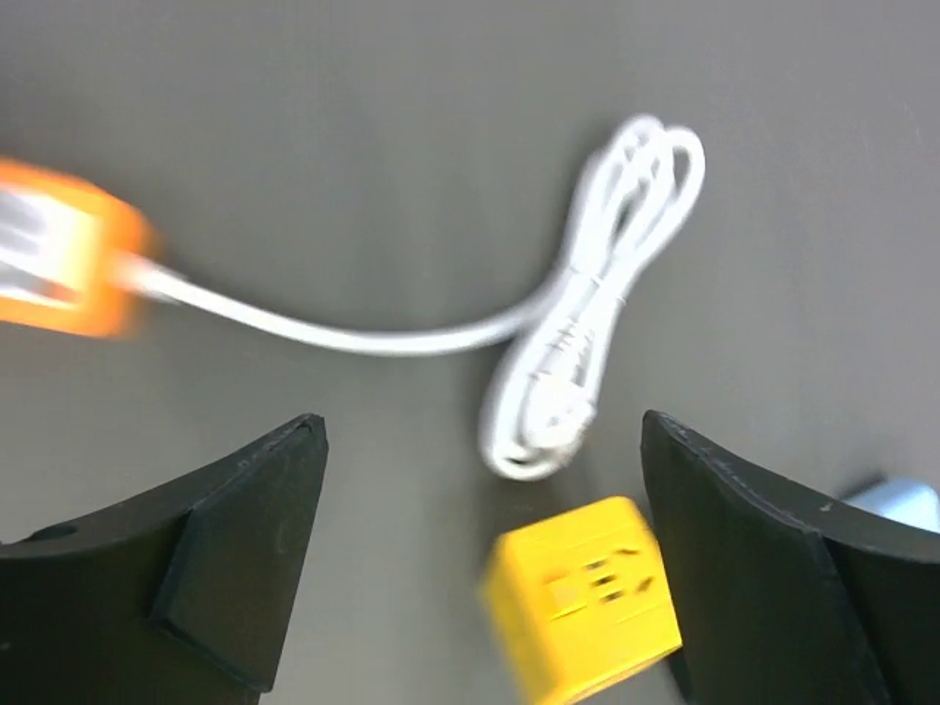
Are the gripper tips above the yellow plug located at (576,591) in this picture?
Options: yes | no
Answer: yes
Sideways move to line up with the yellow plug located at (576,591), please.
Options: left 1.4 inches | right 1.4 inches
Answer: right 1.4 inches
